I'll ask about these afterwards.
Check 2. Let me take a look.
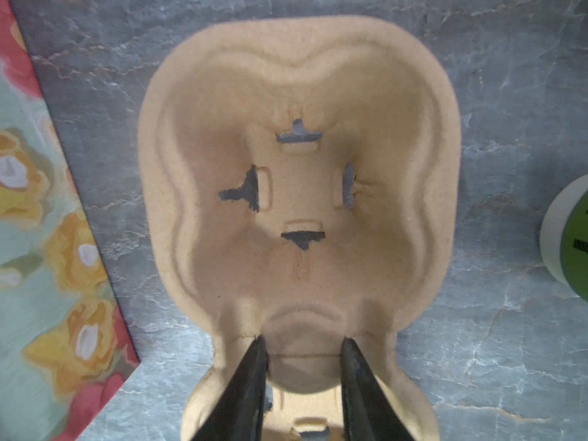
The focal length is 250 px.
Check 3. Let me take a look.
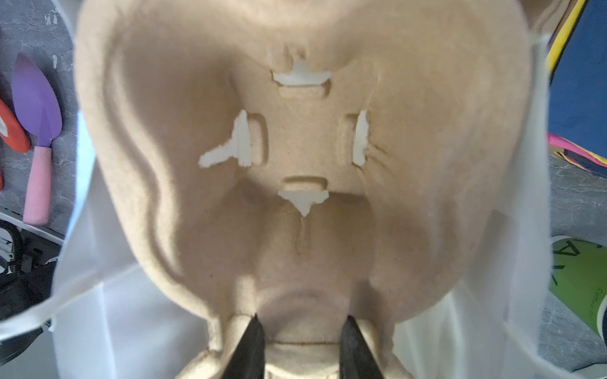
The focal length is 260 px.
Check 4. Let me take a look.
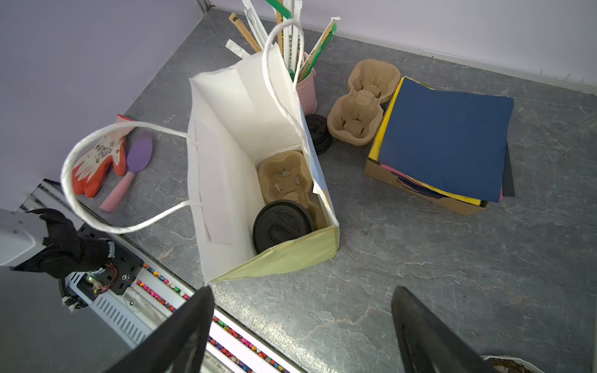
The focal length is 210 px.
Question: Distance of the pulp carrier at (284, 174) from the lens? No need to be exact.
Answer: Roughly 47 centimetres from the viewpoint.

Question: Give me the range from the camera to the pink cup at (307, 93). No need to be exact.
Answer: Roughly 46 centimetres.

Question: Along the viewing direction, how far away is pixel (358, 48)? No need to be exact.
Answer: It's roughly 58 centimetres from the lens.

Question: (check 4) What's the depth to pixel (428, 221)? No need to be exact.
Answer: 40 centimetres or so.

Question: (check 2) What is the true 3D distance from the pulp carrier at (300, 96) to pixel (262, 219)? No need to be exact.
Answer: Straight line: 6 centimetres.

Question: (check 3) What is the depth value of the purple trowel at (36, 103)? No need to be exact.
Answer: It's roughly 34 centimetres from the lens.

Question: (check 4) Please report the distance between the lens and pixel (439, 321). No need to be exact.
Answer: Close to 7 centimetres.

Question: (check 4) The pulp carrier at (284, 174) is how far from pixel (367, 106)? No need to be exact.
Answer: That's roughly 23 centimetres.

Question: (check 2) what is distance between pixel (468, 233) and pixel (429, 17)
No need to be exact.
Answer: My estimate is 10 centimetres.

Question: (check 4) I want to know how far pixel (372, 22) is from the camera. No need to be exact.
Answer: About 57 centimetres.

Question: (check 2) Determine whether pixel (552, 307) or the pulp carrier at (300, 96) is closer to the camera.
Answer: The pulp carrier at (300, 96) is nearer the lens.

